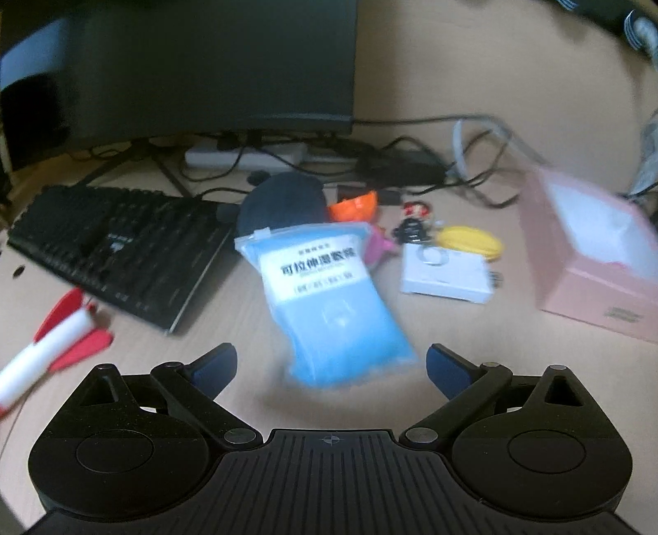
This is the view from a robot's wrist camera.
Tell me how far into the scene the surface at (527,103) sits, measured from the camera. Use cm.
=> 31.2
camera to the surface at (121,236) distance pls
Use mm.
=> 250
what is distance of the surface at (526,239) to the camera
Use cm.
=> 30.3
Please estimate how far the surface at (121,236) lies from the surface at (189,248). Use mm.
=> 92
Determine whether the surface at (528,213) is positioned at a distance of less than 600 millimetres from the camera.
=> yep
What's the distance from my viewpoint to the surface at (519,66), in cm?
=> 28.2
